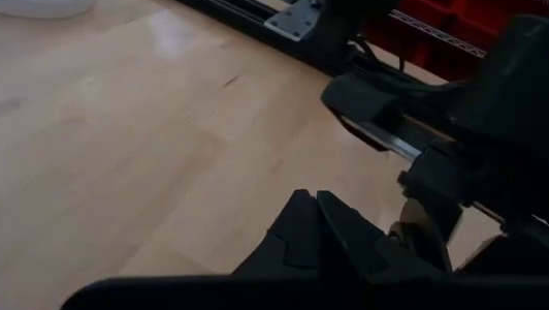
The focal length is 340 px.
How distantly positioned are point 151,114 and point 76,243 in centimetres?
11.8

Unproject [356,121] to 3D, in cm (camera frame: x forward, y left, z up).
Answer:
(15.7, -3.9, 1.6)

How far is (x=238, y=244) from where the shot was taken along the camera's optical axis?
0.203m

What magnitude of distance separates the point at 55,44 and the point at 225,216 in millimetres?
220

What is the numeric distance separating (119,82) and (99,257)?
0.527 ft

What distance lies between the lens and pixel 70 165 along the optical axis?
0.680 ft

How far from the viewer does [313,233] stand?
75mm

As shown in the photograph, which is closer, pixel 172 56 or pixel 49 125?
pixel 49 125

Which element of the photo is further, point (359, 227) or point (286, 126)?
point (286, 126)

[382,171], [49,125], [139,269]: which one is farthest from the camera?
[382,171]

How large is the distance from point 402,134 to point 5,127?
0.774ft

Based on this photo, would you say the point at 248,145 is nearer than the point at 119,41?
Yes

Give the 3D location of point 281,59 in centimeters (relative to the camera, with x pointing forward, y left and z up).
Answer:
(40.5, -0.9, 11.6)

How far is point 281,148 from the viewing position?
282 millimetres

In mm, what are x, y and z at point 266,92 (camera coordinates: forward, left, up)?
(339, 7, 63)

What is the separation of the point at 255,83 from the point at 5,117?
0.206 m

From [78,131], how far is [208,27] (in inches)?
9.19

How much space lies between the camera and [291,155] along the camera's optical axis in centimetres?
27.9

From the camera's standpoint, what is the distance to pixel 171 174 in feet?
0.742

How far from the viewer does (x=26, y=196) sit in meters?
0.185

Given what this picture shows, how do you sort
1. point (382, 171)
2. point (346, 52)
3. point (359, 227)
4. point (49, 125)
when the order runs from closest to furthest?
point (359, 227)
point (49, 125)
point (382, 171)
point (346, 52)

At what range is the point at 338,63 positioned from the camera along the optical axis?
39.7cm

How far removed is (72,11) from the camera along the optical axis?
1.062ft
